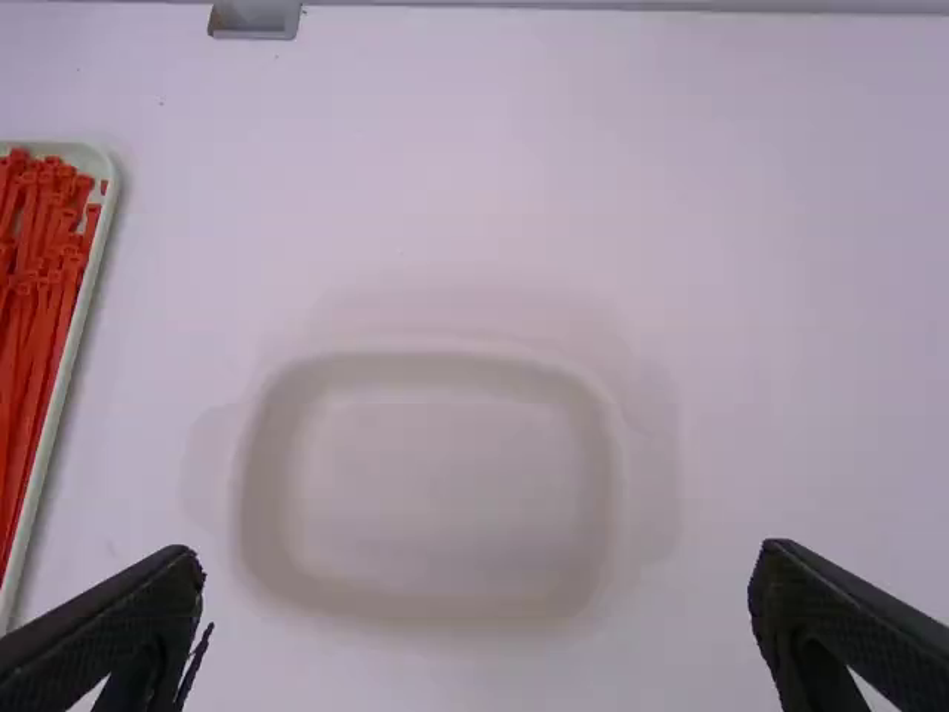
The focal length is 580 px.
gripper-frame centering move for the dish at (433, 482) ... 2.5 cm left and 12.2 cm down.
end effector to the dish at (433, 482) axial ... 18.3 cm.
